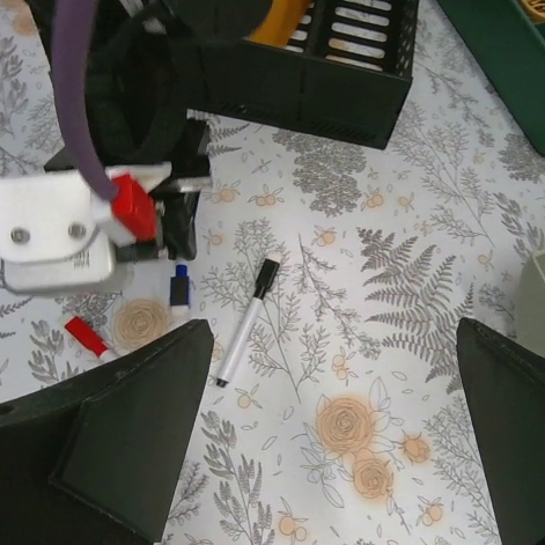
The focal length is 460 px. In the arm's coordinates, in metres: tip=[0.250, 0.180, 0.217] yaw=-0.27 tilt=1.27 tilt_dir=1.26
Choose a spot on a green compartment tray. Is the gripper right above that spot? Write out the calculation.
Green compartment tray: pixel (528, 58)
Where the gripper would land: (296, 403)
Gap right in the picture ≈ 0.196 m
Gap up in the picture ≈ 0.303 m
Picture right, in the arm's axes = (cos(yaw), sin(yaw)) = (cos(-0.27), sin(-0.27)) = (0.964, -0.267)
Picture up, in the arm's axes = (-sin(yaw), cos(yaw)) = (0.267, 0.964)
Move = gap right × picture right + gap up × picture up = 0.196 × (0.964, -0.267) + 0.303 × (0.267, 0.964) = (0.270, 0.240) m
Goal = tip + move = (0.250, 0.180) + (0.270, 0.240) = (0.520, 0.420) m
Distance to move = √(0.270² + 0.240²) = 0.361 m
Lined up (within 0.02 m)? 0.361 ≥ 0.02, so no
